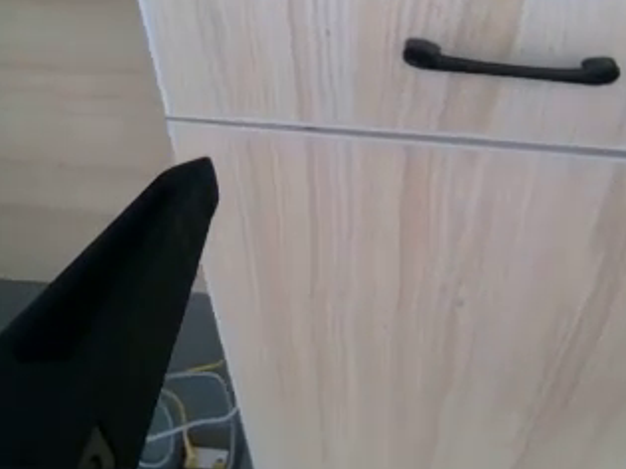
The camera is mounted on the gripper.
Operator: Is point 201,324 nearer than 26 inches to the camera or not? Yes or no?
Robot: no
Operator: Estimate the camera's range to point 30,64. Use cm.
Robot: 107.3
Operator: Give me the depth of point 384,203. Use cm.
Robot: 48.2
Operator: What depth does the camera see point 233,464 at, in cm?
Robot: 114.5
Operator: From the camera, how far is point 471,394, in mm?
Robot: 641
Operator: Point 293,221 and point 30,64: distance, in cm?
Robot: 73.7
